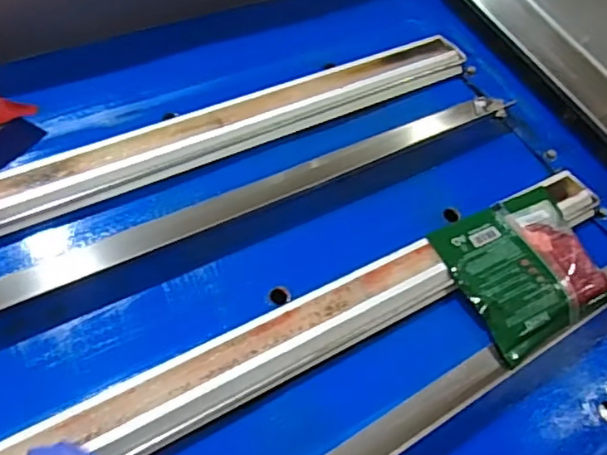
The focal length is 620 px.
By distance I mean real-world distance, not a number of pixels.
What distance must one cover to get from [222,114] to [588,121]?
0.413m

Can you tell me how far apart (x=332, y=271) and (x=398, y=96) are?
24.0 cm

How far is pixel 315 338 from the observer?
1.666 ft

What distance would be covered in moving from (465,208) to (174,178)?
0.964 ft

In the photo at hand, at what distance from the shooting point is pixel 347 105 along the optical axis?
2.142 ft

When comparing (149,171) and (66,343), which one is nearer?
(66,343)

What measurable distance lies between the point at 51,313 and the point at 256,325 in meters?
0.179

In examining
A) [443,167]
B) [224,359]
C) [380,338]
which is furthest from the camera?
[443,167]

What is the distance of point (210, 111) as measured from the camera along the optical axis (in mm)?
610

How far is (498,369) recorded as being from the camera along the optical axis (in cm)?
53.8

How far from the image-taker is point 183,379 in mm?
471

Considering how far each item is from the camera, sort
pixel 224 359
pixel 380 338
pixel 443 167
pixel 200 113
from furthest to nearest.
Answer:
pixel 443 167
pixel 200 113
pixel 380 338
pixel 224 359

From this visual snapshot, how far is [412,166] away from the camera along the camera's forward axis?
656 mm

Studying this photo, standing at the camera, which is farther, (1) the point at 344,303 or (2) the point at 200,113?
(2) the point at 200,113

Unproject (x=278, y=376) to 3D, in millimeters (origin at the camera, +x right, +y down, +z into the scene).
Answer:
(-20, 120, 494)

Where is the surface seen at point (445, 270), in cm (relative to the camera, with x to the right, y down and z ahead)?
(13.0, 3.9, 56.8)

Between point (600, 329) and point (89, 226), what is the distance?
1.571 ft

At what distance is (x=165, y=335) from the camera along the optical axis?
1.685 ft

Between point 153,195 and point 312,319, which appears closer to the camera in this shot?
point 312,319

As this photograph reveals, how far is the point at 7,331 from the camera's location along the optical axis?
509mm

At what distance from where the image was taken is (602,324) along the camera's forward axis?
1.905 ft

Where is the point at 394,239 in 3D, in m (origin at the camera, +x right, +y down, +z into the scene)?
(0.088, 0.012, 0.604)
